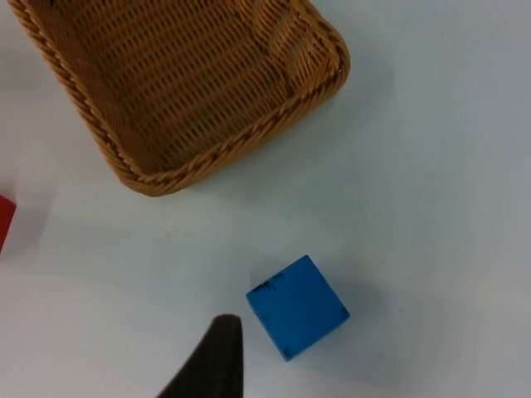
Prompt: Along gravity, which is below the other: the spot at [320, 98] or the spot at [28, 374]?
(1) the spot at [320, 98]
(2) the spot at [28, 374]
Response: 2

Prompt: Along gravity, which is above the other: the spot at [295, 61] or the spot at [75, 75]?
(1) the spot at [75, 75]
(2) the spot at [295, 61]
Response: 1

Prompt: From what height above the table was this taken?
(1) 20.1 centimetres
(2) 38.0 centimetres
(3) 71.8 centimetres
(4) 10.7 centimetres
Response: 2

